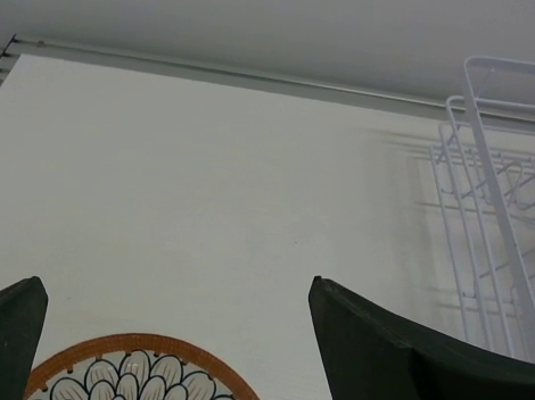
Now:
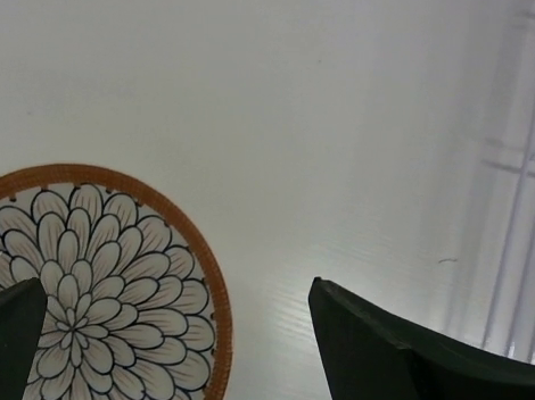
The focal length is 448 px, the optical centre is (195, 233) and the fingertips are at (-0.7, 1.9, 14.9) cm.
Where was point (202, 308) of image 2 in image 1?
out of view
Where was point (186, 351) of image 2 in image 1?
out of view
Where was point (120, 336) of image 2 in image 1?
out of view
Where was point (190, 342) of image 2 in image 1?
out of view
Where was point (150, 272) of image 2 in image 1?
out of view
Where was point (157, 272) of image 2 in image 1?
out of view
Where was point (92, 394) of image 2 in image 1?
out of view
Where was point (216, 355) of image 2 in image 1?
out of view
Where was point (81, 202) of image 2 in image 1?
[130, 368]
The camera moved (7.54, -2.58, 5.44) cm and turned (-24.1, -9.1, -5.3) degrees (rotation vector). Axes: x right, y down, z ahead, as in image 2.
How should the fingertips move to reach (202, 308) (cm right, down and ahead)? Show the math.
In image 1: out of view, so can't triangulate
Estimated depth ≈ 26.4 cm
Right of the camera = (x - centre x) * depth / focal length = (202 - 195) * 26.4 / 448 = 0.4 cm
Down from the camera = (y - centre y) * depth / focal length = (308 - 233) * 26.4 / 448 = 4.4 cm
Offset = (right, down, depth) - fingertips = (0.4, 4.4, 26.4) - (-0.7, 1.9, 14.9) = (1.1, 2.5, 11.5) cm
Is that point where the fingertips would close? no
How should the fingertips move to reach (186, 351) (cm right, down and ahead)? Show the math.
In image 1: out of view, so can't triangulate
Estimated depth ≈ 26.9 cm
Right of the camera = (x - centre x) * depth / focal length = (186 - 195) * 26.9 / 448 = -0.5 cm
Down from the camera = (y - centre y) * depth / focal length = (351 - 233) * 26.9 / 448 = 7.1 cm
Offset = (right, down, depth) - fingertips = (-0.5, 7.1, 26.9) - (-0.7, 1.9, 14.9) = (0.2, 5.2, 12.0) cm
Is that point where the fingertips would close? no
